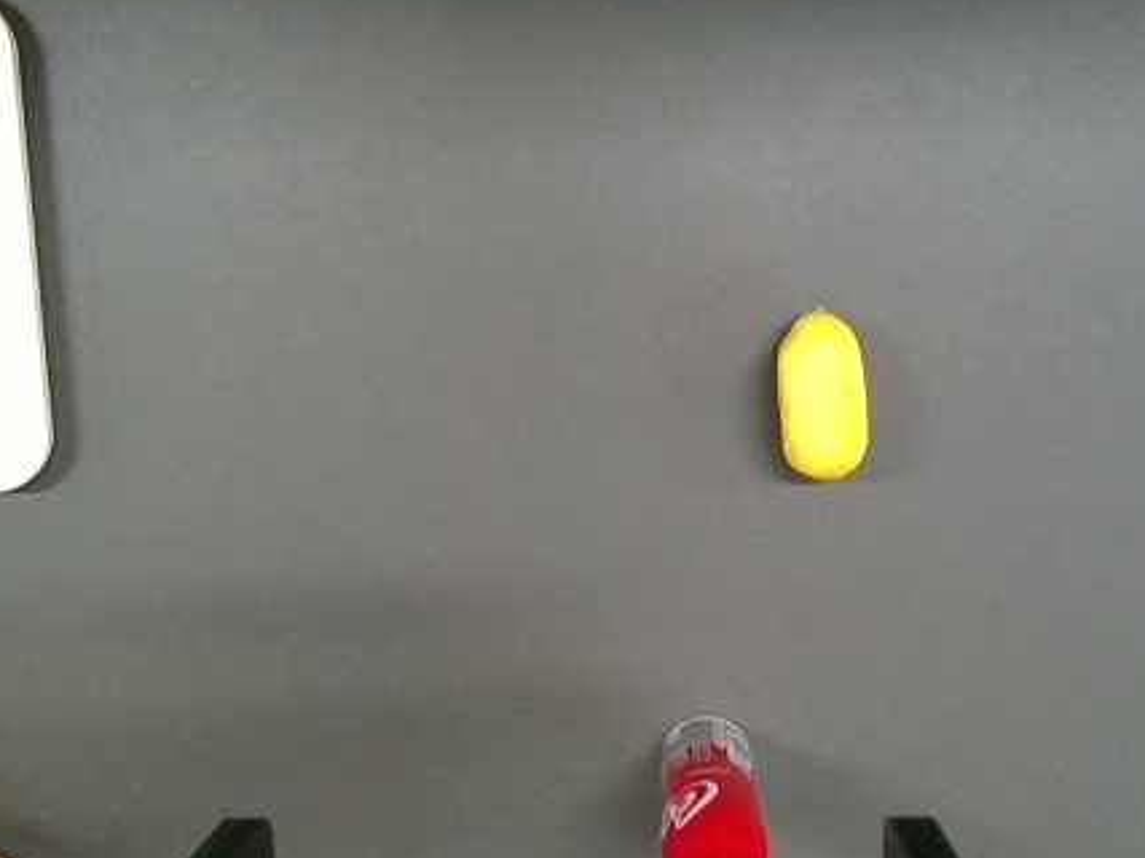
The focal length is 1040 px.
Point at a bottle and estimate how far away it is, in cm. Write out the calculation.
Location: (711, 819)
Edges: (663, 848), (768, 848)
Span in the image = 768 − 663 = 105 px
Physical span ≈ 5.1 cm
Depth = focal length × physical span ÷ span in the image = 1040 × 5.1 ÷ 105 = 50.5 cm
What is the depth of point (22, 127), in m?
0.55
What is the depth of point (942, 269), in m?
0.56
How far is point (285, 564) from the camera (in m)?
0.59
